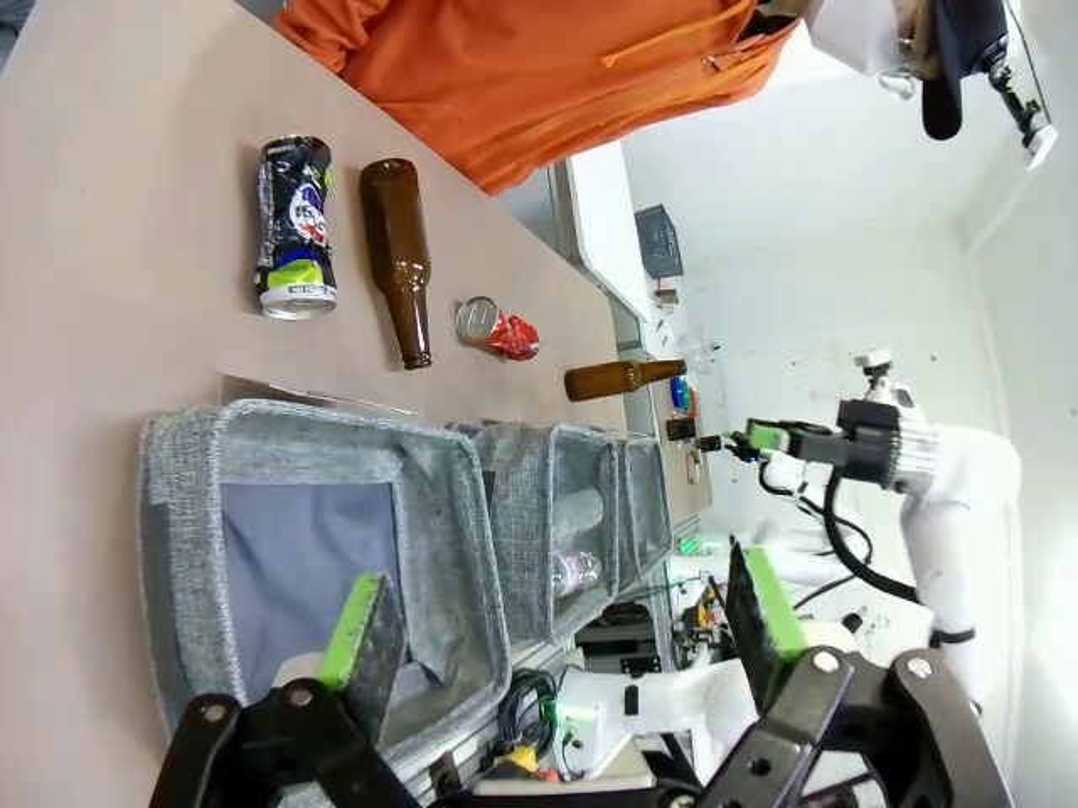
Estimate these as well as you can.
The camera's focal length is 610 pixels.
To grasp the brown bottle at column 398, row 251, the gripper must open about 2.1 inches.
